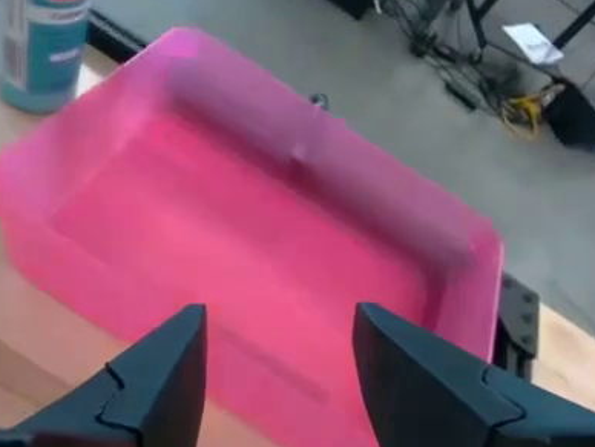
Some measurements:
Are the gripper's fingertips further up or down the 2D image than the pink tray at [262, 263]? The gripper's fingertips are further down in the 2D image.
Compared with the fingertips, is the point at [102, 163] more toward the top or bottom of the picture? The point at [102, 163] is closer to the top edge than the fingertips.
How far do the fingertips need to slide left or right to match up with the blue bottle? Roughly 12.2cm to the left.
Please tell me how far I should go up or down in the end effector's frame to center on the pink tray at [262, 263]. Move 7.0cm down.
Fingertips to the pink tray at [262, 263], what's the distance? Around 21.1cm to the pink tray.
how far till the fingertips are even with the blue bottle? Roughly 20.1cm ahead of the tips.
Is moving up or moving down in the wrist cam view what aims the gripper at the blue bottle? Needs to go up.
